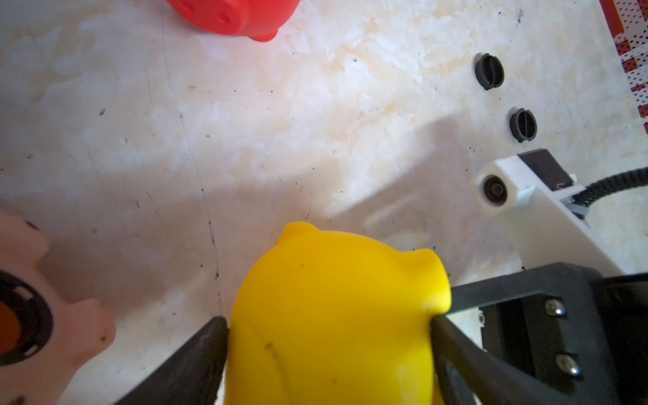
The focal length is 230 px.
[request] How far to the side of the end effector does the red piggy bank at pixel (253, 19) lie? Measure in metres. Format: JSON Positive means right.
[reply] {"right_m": -0.041}
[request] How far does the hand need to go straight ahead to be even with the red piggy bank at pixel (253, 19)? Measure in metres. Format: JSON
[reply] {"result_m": 0.092}
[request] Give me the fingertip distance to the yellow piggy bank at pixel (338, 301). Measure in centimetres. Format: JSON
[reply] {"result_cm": 2.5}
